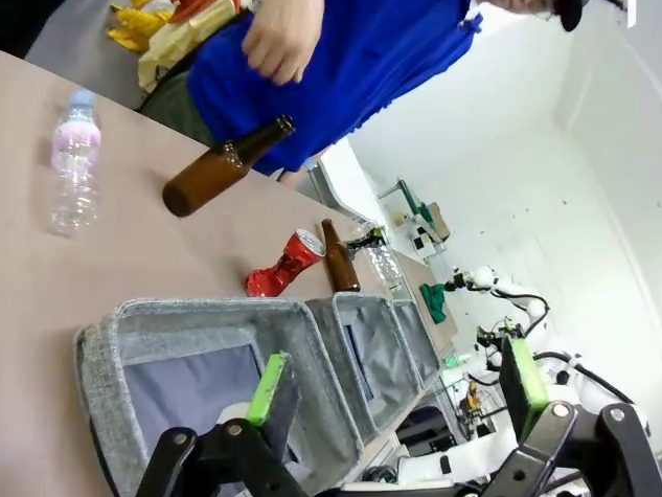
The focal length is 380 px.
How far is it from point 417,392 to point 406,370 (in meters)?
0.052

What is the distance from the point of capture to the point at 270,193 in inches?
30.32

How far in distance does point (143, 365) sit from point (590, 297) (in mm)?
3524

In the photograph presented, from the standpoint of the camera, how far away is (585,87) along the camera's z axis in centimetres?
255.6

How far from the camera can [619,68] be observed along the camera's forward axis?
2.067 meters

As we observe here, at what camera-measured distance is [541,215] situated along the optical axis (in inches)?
122.56

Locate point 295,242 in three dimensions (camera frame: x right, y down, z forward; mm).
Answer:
(-46, -8, 490)

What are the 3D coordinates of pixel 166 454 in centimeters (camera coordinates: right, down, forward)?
(-4.4, 5.5, 8.4)

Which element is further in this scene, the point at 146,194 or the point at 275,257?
the point at 275,257

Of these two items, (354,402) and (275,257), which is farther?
(275,257)

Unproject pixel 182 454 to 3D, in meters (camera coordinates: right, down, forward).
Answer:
(-0.039, 0.053, 0.083)

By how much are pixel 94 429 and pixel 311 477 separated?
28.9 cm

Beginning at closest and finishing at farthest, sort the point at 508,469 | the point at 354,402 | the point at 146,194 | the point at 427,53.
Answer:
the point at 508,469
the point at 146,194
the point at 354,402
the point at 427,53

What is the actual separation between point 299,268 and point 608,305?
11.019ft

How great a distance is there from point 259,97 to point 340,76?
0.511 ft

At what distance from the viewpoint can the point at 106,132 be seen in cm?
40.2

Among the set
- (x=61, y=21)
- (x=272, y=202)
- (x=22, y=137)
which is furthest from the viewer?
(x=61, y=21)

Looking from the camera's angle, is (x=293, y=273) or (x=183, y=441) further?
(x=293, y=273)

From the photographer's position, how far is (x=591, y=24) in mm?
2142

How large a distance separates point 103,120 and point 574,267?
3.533 m

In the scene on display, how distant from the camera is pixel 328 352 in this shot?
1.689 ft

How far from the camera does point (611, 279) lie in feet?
8.926

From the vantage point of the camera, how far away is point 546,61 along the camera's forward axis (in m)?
2.473
